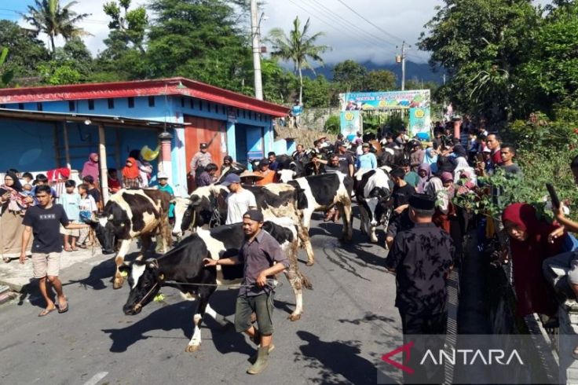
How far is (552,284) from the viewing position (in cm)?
392

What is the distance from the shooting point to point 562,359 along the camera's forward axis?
12.4 feet

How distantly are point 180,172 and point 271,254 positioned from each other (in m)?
10.1

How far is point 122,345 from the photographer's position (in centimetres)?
602

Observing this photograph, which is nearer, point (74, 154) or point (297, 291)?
point (297, 291)

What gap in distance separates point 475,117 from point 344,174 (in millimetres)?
14886

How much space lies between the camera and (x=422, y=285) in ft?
13.5

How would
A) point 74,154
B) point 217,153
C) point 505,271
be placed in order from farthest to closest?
point 217,153 → point 74,154 → point 505,271

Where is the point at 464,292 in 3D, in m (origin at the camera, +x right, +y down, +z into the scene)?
(2.64, 1.51, 7.25)

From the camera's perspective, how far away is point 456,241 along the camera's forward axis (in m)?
7.53

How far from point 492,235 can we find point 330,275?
271 cm

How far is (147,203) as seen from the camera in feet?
29.5

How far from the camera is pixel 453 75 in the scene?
22.5m

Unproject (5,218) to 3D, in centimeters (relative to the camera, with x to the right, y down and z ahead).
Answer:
(-594, 53, 1008)

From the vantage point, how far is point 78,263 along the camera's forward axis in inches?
392

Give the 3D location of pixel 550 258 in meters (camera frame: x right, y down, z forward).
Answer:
(2.19, 0.55, 4.02)

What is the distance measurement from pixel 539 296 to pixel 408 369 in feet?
7.73

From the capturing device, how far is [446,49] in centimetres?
2084

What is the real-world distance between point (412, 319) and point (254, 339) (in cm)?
188

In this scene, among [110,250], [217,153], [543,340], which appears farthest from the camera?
[217,153]

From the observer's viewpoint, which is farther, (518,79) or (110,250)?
(518,79)

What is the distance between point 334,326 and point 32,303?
523 cm
